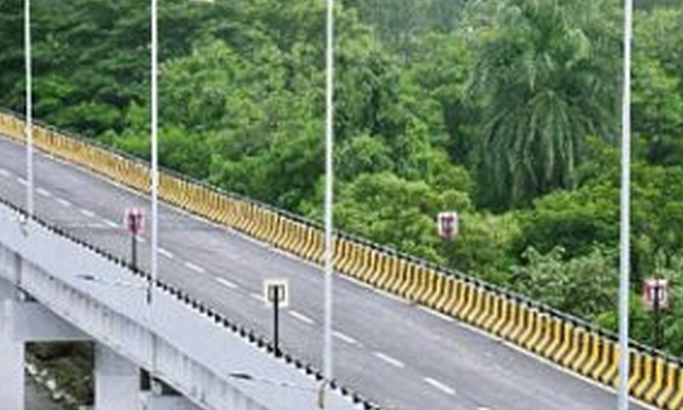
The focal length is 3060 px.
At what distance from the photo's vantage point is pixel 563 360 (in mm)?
67268

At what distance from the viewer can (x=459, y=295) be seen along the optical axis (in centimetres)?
7477

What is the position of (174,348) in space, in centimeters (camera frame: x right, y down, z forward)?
(-383, 330, 7039)

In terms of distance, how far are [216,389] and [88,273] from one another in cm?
1219

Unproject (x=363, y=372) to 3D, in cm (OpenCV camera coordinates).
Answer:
(46, 357, 6520)

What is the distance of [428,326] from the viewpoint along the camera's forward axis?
72.9 m

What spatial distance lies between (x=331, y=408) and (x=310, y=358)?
8.76 metres

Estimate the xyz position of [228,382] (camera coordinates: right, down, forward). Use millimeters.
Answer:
(-2407, 3765, 64959)

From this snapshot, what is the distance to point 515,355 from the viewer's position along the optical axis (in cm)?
6863

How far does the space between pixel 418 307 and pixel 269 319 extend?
16.7ft

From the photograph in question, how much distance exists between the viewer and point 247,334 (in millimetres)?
66739

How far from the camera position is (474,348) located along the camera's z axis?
228 feet

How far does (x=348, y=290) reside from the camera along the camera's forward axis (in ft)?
260

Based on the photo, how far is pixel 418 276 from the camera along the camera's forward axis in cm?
7777

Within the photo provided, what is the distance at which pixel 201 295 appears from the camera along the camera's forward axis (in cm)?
7649

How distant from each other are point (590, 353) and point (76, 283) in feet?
60.0

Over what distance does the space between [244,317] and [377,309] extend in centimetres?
409
